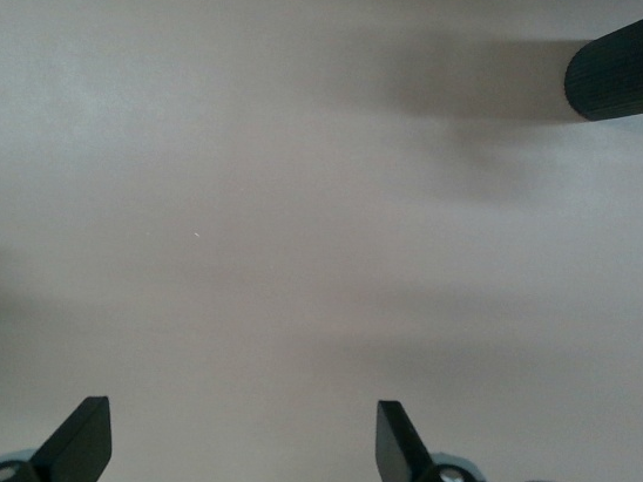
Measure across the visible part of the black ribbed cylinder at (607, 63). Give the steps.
True size ≈ 8.5 cm
Opposite edges: (607, 35), (607, 117)
Size in pixels = 117 − 35 = 82 px
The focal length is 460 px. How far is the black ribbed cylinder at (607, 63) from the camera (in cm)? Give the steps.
Distance = focal length × true size ÷ size in pixels = 460 × 8.5 ÷ 82 = 47.7 cm
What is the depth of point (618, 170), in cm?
55.6
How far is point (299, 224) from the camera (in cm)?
56.2
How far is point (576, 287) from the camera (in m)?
0.580
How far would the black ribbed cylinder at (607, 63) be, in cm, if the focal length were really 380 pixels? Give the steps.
Distance = focal length × true size ÷ size in pixels = 380 × 8.5 ÷ 82 = 39.4 cm
